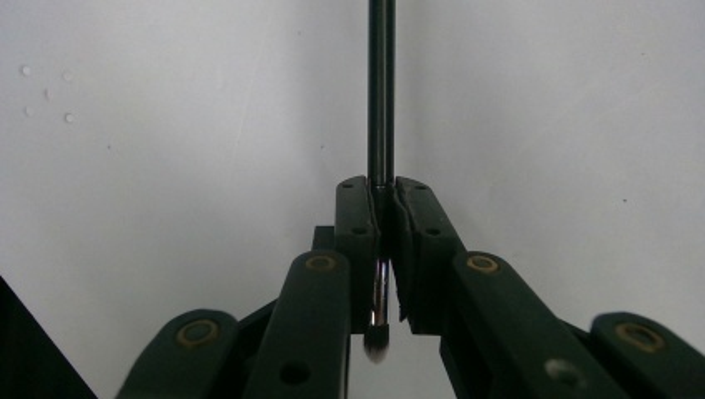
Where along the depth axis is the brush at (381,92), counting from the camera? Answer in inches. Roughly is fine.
Approx. 3 inches.
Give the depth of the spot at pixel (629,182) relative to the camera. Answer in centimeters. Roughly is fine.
Approx. 14 centimeters.
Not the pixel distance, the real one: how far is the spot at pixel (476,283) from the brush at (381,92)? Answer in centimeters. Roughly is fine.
Approx. 5 centimeters.
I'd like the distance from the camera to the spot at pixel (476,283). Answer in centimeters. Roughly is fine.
Approx. 7 centimeters.
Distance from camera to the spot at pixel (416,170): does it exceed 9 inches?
No.
